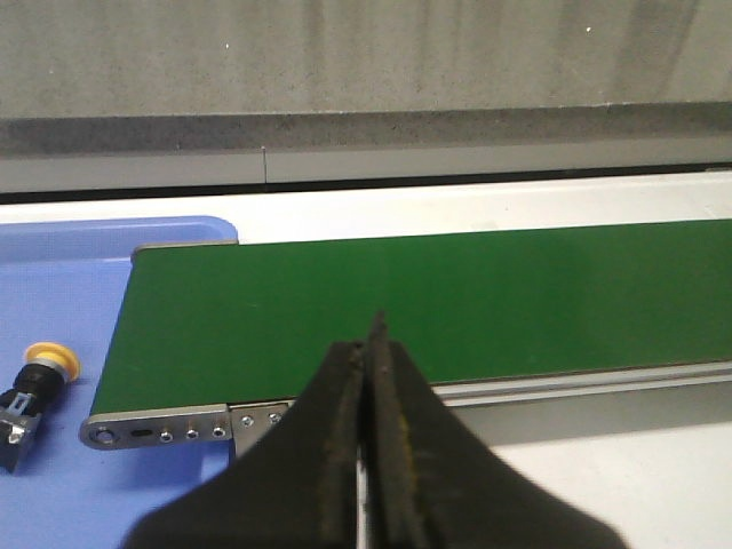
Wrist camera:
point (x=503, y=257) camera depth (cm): 44.4
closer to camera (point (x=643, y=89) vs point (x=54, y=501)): point (x=54, y=501)
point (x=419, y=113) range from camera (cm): 58.9
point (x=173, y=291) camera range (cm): 39.7
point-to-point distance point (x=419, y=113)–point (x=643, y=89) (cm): 25.6
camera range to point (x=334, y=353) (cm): 11.1
